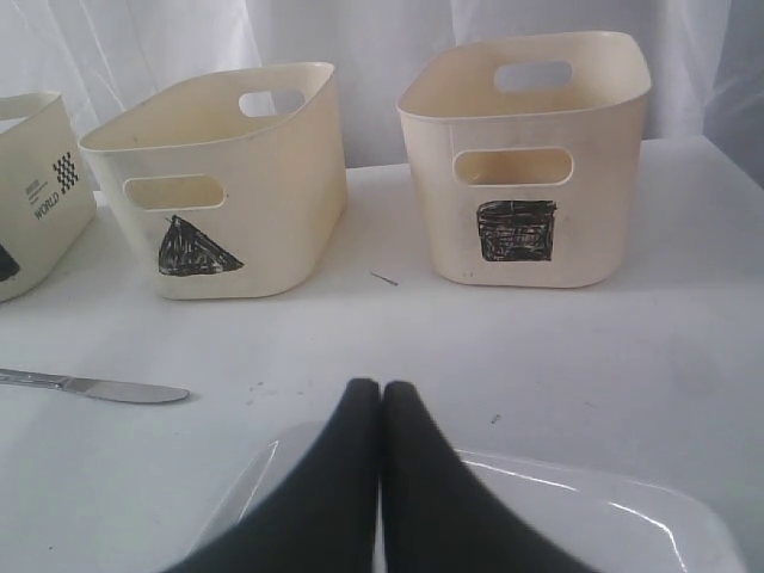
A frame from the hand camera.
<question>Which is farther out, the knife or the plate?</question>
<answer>The knife.</answer>
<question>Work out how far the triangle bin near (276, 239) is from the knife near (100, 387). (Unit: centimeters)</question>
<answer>18.7 centimetres.</answer>
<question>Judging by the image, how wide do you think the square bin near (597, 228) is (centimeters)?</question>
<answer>16.7 centimetres.</answer>
